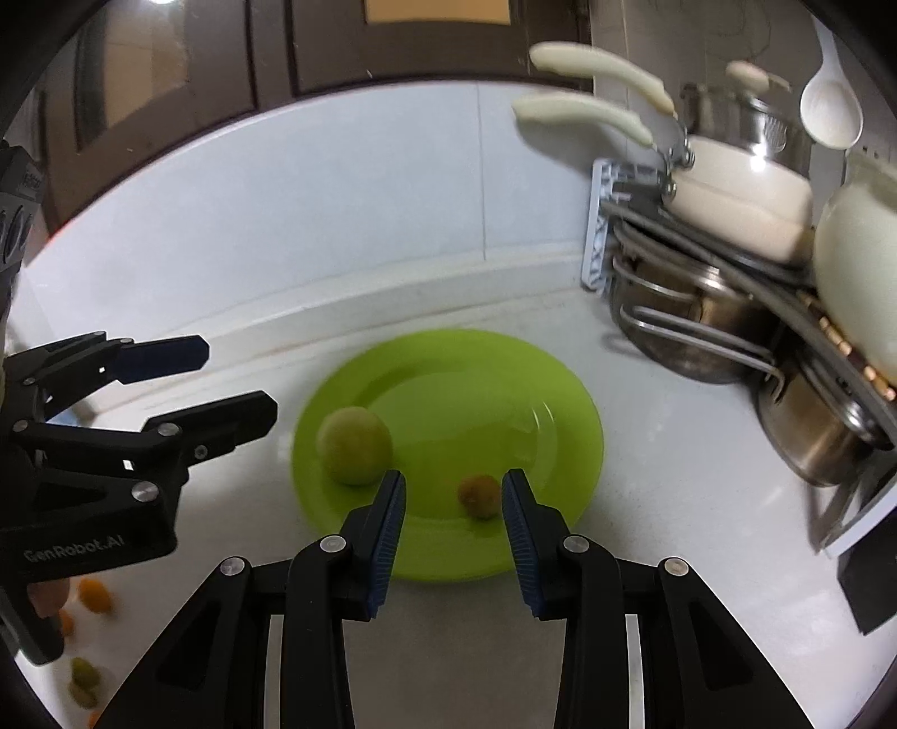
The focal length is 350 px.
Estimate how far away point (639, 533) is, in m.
0.185
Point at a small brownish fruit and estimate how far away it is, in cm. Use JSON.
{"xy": [479, 495], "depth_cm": 18.9}
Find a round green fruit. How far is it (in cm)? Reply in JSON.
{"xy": [354, 444], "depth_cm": 19.9}
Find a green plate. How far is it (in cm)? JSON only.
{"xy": [482, 370], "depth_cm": 29.5}
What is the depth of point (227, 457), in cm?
24.6
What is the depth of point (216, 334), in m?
0.311
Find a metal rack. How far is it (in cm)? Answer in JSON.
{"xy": [729, 270], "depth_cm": 18.9}
